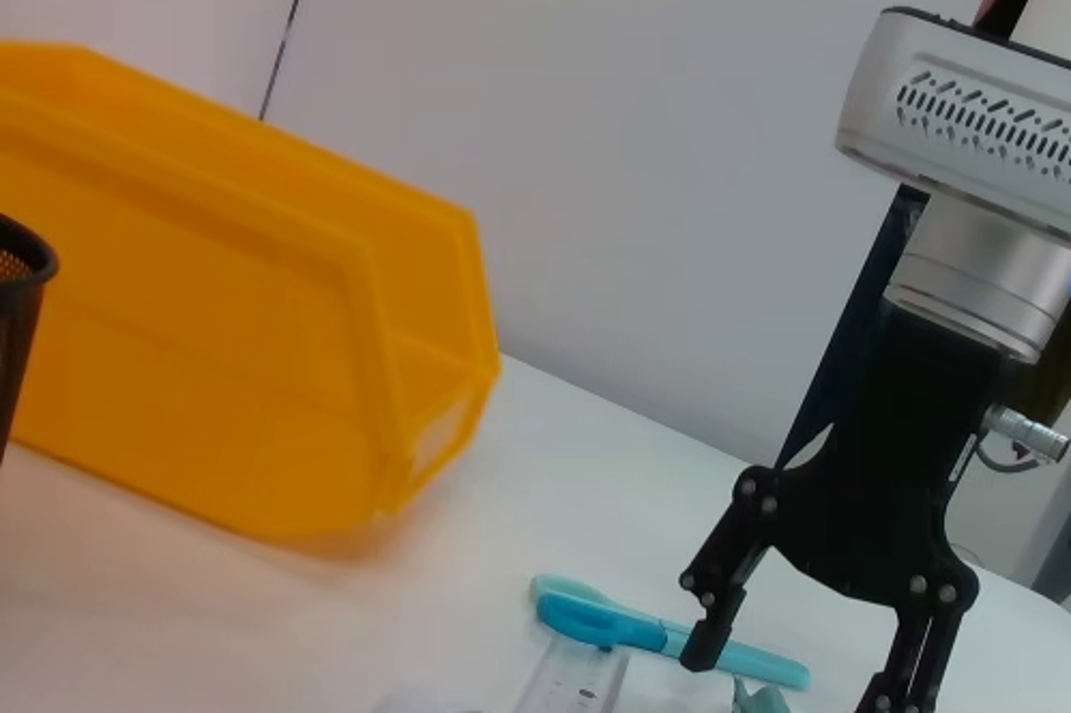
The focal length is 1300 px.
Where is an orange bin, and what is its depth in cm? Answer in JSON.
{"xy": [265, 351], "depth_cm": 42.4}
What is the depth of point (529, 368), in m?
0.836
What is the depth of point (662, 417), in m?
0.889
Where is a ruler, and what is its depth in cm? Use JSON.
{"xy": [569, 694], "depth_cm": 45.8}
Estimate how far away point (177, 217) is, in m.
0.422
